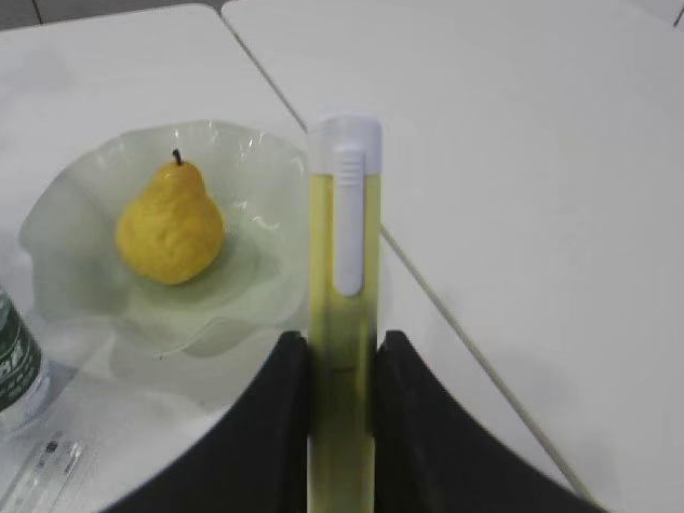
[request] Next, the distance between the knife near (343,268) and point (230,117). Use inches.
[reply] About 19.2 in.
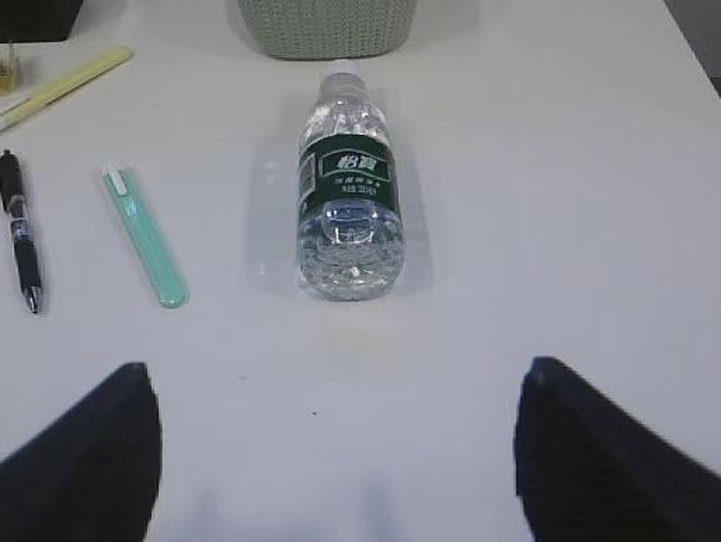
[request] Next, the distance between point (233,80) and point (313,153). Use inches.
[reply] About 6.4 in.
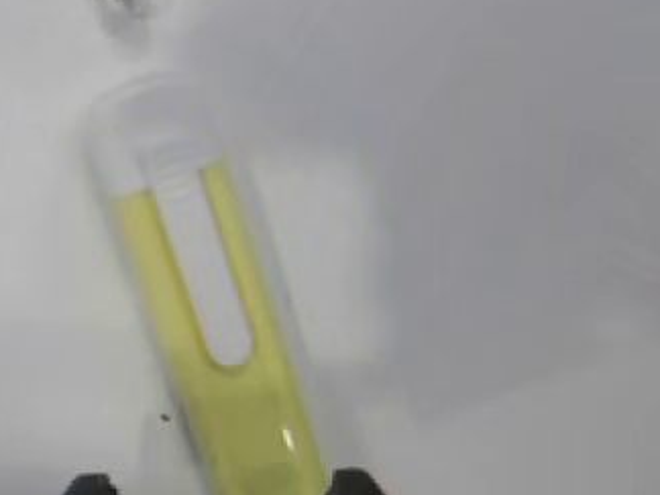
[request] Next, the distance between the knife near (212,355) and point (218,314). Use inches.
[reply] About 0.2 in.
